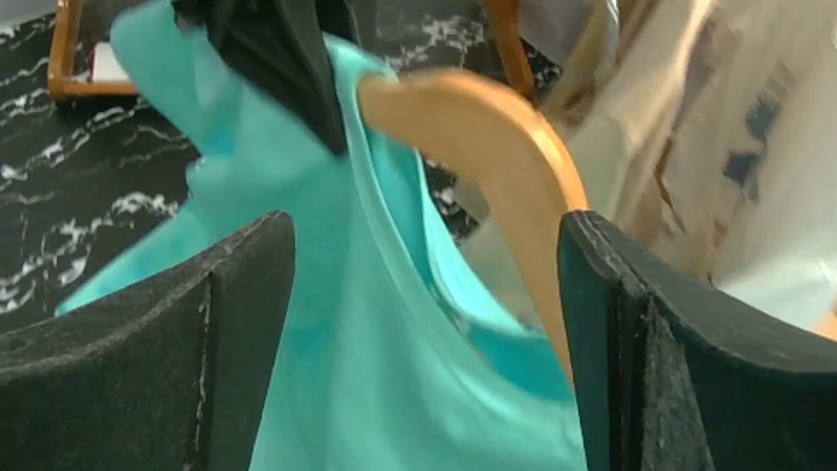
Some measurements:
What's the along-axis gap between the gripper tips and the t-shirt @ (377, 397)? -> ~4.5 centimeters
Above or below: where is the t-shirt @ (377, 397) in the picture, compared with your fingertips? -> below
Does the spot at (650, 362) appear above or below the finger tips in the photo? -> below
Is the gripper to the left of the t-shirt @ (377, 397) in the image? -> no
